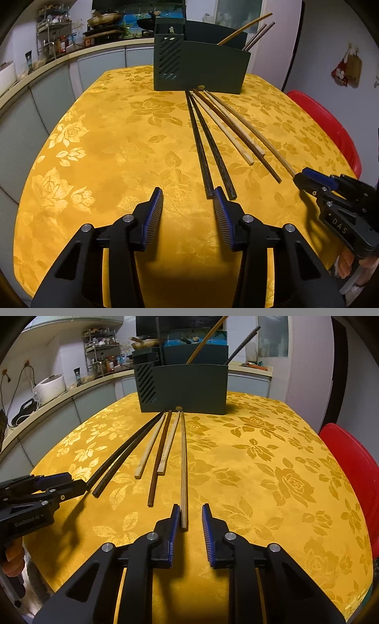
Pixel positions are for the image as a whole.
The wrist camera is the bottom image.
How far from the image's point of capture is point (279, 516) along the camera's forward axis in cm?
12.2

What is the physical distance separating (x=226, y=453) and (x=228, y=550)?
0.15m

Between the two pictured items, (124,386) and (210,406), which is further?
(124,386)

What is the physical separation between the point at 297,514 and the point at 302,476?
7.3cm

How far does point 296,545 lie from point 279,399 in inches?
33.70

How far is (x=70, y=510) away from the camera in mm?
128

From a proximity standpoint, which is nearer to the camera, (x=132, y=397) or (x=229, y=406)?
(x=229, y=406)

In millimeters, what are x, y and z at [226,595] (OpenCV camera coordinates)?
(28, 90, 76)

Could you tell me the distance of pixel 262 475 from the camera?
0.536 feet

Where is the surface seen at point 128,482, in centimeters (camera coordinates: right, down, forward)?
(-7.1, 1.0, 16.1)

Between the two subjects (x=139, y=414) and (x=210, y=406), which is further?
(x=139, y=414)

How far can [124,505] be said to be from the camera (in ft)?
0.45

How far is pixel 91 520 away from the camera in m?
0.12

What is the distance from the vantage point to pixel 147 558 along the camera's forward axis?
0.199ft

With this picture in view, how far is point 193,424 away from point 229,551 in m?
0.24

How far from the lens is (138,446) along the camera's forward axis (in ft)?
0.71

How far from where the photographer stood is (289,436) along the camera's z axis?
23.8 cm
